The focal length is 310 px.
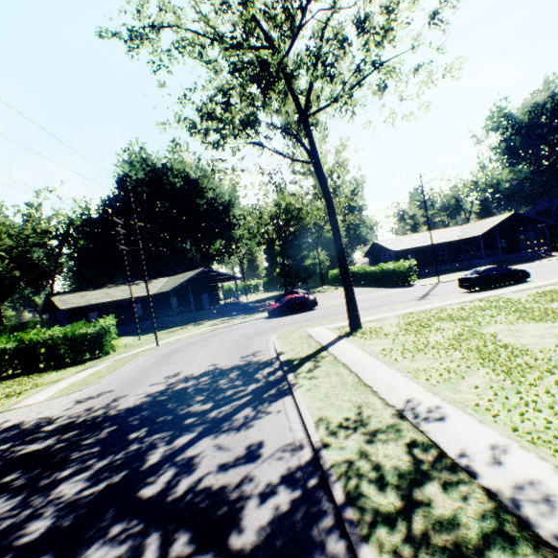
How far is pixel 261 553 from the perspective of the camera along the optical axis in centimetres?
418

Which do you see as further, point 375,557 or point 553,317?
point 553,317

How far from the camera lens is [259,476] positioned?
583 centimetres

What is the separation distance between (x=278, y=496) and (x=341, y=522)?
1.23 m

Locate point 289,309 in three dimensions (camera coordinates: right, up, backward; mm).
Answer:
(958, -2887, -29056)

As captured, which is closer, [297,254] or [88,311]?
[88,311]

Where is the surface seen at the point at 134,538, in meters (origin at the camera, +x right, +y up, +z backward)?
(-2.27, -4.09, -4.88)

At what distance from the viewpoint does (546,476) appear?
441 centimetres

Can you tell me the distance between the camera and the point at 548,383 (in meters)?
7.24

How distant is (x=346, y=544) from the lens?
408cm

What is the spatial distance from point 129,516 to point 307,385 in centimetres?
559

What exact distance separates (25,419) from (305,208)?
43278 millimetres

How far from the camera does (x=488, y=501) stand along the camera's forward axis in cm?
416

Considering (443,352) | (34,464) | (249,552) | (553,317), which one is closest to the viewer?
(249,552)

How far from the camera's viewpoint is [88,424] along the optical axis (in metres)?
10.2

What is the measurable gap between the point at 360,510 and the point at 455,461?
74.6 inches

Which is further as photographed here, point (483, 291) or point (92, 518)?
point (483, 291)

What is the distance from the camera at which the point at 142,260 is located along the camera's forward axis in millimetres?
23714

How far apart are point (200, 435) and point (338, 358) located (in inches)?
239

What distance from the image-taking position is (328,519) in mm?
4546

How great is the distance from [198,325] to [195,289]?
1319 cm

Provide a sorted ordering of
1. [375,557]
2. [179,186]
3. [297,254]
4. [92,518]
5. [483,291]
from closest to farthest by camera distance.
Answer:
[375,557] → [92,518] → [483,291] → [179,186] → [297,254]

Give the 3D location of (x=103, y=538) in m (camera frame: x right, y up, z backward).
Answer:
(-2.83, -4.18, -5.01)
